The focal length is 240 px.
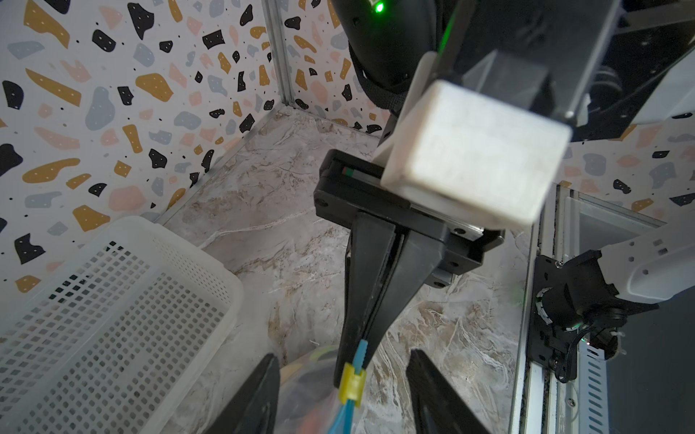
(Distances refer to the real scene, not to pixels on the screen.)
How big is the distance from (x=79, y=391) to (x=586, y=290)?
74.6 cm

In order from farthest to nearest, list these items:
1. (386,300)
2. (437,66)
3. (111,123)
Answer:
(111,123), (386,300), (437,66)

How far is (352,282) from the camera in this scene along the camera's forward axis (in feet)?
0.38

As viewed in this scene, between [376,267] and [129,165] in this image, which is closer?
[376,267]

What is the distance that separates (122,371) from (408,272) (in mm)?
491

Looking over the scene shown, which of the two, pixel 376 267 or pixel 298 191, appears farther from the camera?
pixel 298 191

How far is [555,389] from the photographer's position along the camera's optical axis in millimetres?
377

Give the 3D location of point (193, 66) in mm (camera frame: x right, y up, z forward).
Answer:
(-303, 307, 496)

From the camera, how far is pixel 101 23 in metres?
0.36

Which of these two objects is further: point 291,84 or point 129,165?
point 291,84

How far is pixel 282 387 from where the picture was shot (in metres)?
0.20

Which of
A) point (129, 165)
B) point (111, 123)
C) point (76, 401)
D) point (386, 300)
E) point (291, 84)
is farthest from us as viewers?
point (291, 84)

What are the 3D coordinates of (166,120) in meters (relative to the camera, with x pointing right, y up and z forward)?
(-0.352, 0.202, 0.488)

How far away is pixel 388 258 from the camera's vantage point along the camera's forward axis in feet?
0.40

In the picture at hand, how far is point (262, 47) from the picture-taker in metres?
0.63

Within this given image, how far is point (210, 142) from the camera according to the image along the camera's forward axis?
23.41 inches

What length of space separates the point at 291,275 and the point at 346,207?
1.193ft

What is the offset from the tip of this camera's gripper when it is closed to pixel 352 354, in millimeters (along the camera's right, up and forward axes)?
(5, -4, 20)

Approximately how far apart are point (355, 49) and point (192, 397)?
1.523 feet

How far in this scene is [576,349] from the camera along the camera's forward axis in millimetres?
398

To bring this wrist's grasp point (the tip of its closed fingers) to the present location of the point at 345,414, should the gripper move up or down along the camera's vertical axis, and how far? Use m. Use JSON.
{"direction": "down", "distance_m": 0.026}

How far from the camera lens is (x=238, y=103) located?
2.052 ft

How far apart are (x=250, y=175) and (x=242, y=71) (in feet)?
0.81

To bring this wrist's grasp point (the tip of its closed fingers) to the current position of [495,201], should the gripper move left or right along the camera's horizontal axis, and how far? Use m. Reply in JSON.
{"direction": "right", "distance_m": 0.032}

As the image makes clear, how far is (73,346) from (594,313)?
30.27 inches

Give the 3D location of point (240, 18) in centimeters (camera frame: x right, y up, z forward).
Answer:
(-22.8, 43.9, 54.5)

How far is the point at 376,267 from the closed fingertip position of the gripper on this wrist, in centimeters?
4.4
